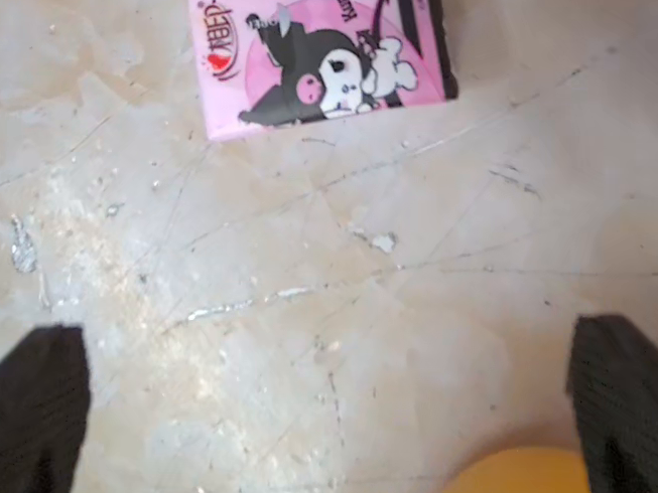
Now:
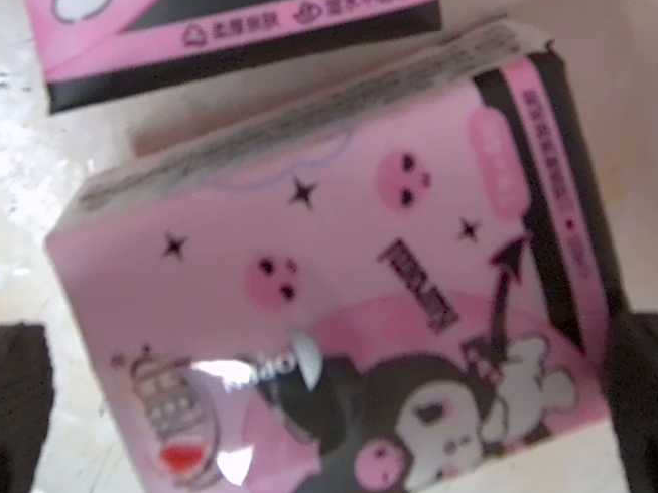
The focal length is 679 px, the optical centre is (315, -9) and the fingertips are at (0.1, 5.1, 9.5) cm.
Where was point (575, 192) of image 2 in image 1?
out of view
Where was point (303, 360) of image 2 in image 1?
[281, 21]
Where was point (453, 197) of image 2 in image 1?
out of view
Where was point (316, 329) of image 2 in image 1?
[290, 7]
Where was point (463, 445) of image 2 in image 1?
[352, 90]
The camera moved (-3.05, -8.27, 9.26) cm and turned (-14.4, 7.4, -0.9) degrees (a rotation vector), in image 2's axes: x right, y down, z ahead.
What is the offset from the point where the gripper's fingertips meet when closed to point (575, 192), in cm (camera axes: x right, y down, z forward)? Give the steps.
Same point in image 1: out of view, so can't triangulate
Depth ≈ 8.7 cm
Right of the camera ≈ 3.3 cm
Down from the camera ≈ 2.4 cm
From the fingertips = (right, down, depth) − fingertips = (3.3, 2.4, 8.7) − (0.1, 5.1, 9.5) = (3.2, -2.7, -0.8) cm
Would closing now pinch that exact spot? no
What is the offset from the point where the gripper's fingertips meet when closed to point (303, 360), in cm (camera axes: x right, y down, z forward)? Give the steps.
Same point in image 1: (281, 21)
Lens distortion: small
Without the rotation = (281, 21) rotated by (14.4, -7.4, 0.9) degrees = (191, -154)
Disparity in y = -154 − 360 = -514 px
Pixels from centre = -154 − (-9) = -145 px
Depth = (focal length × move down − pixels from centre × move ahead) / disparity = (679 × (-8.27) − (-145) × 9.26) / (-514) = (-5615.33 − (-1342.7)) / (-514) = -4272.63 / (-514) = 8.3 cm
Right of the camera ≈ -0.2 cm
Down from the camera ≈ 4.2 cm
From the fingertips = (right, down, depth) − fingertips = (-0.2, 4.2, 8.3) − (0.1, 5.1, 9.5) = (-0.3, -0.9, -1.2) cm
Would closing now pinch that exact spot? maybe
